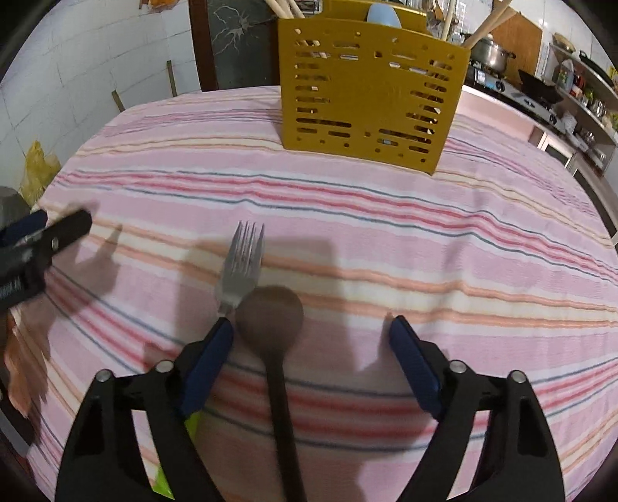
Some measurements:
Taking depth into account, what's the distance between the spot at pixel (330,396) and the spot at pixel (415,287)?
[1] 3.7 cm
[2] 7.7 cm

[2] 7.7 cm

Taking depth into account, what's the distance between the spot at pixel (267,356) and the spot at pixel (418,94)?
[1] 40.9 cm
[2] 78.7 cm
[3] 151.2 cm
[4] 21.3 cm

[4] 21.3 cm

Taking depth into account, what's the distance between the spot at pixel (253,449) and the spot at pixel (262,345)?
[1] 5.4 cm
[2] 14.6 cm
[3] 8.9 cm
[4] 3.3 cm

[1] 5.4 cm

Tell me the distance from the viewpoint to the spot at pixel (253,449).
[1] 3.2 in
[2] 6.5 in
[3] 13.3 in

[1] 3.2 in

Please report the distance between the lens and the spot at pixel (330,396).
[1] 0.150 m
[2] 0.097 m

[2] 0.097 m

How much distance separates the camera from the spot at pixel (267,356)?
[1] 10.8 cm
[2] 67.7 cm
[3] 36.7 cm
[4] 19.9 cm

[1] 10.8 cm

